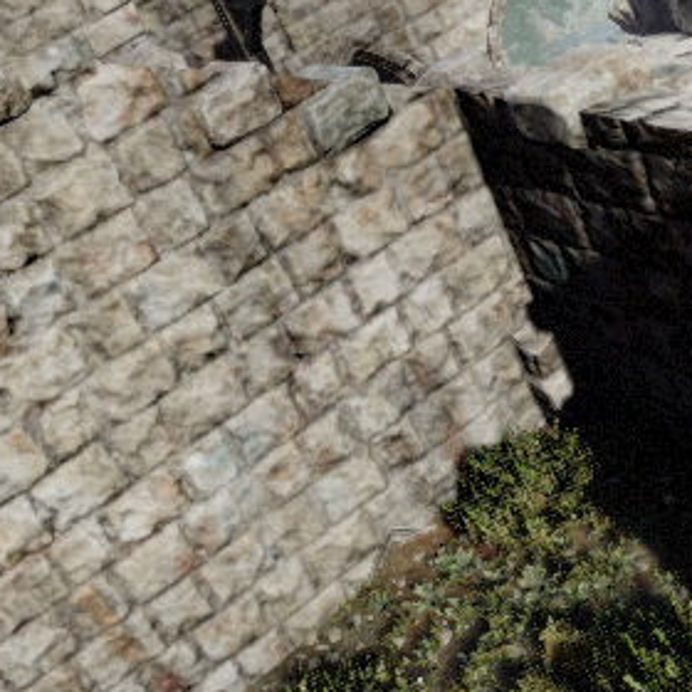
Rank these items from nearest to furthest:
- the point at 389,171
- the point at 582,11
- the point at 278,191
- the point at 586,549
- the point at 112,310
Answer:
the point at 112,310 → the point at 278,191 → the point at 389,171 → the point at 586,549 → the point at 582,11

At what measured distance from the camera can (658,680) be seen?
19.4ft

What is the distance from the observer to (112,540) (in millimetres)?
6153

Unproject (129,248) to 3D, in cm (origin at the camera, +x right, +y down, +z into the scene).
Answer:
(-158, -72, 555)

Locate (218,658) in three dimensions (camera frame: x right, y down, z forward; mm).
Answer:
(-1120, 2564, 6998)

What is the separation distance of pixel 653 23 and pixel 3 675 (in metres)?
14.0

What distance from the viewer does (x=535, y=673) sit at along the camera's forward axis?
20.0ft

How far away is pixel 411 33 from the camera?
38.6 feet

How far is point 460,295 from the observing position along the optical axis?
718cm

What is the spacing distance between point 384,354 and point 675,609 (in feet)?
8.45

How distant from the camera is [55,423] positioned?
565 cm

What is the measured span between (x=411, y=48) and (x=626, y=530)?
7.77 metres

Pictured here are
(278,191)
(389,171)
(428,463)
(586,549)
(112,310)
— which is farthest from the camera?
(428,463)

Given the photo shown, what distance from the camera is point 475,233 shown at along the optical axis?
7.07 meters

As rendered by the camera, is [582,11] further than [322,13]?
Yes

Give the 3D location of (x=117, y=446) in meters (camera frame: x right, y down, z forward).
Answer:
(-1.74, 0.74, 5.95)

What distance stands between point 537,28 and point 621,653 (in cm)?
2330

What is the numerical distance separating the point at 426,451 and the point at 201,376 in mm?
2304

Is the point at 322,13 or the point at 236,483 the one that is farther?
the point at 322,13

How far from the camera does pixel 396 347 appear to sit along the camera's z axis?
22.9ft

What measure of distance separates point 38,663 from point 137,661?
2.63ft

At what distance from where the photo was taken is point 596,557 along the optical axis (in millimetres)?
6774

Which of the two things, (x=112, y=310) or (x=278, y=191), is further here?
(x=278, y=191)
